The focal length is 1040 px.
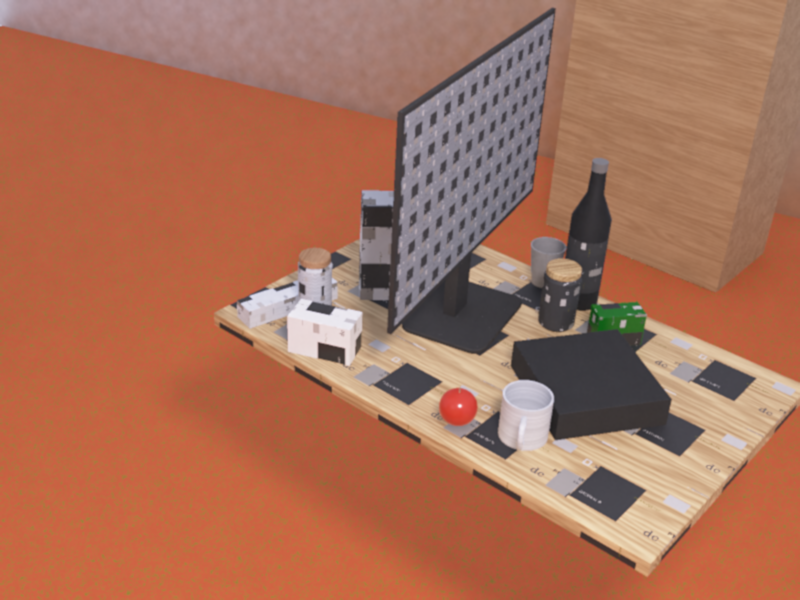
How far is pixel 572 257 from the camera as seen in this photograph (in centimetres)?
198.8

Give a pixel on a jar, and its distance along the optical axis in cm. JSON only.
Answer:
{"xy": [315, 276], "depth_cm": 188.3}

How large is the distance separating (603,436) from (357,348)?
461 millimetres

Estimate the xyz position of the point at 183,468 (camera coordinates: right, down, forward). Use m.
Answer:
(-0.607, 0.472, 2.925)

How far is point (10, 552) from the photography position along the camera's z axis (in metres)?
2.632

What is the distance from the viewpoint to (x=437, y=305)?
2010mm

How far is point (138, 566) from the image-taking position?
2612mm

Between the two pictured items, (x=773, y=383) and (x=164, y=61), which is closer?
(x=773, y=383)

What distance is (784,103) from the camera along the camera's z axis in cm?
364.4

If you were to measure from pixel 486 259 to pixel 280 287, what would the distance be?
18.17 inches

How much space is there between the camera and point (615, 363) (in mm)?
1794

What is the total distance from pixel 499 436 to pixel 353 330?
322 mm

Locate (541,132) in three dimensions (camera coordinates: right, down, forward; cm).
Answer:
(64.9, -76.8, 478.5)

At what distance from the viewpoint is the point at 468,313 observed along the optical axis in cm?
199.1

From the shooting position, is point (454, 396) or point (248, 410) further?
point (248, 410)

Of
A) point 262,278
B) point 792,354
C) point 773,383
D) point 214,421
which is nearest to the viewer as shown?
point 773,383

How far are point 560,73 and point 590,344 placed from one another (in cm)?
299.7

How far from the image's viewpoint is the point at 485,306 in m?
2.015
